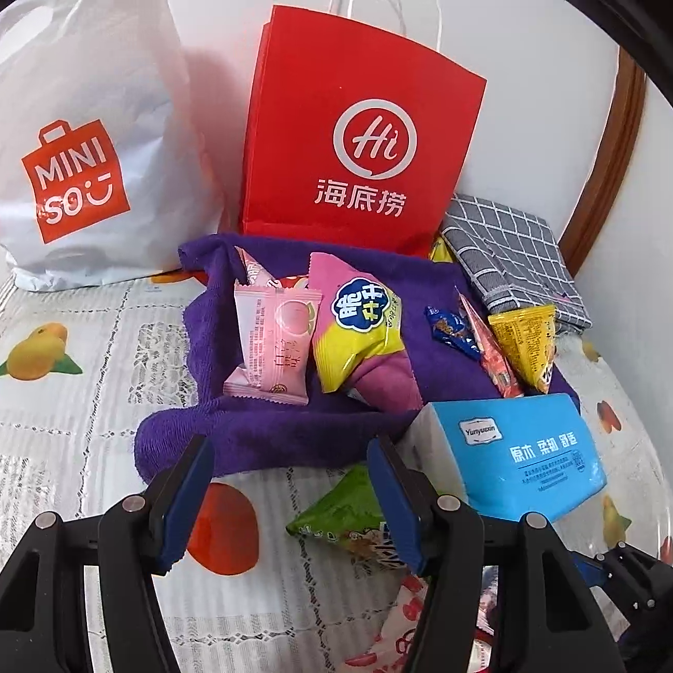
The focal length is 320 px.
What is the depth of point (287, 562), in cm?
14.1
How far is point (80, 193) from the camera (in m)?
0.19
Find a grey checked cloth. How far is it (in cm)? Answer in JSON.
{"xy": [514, 259], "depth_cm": 36.6}
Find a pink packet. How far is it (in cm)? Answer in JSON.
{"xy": [273, 345], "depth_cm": 18.7}
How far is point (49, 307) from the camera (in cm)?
23.4
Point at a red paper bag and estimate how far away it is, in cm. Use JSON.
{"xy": [359, 135], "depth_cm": 23.3}
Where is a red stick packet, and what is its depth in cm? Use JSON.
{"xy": [493, 357], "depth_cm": 25.6}
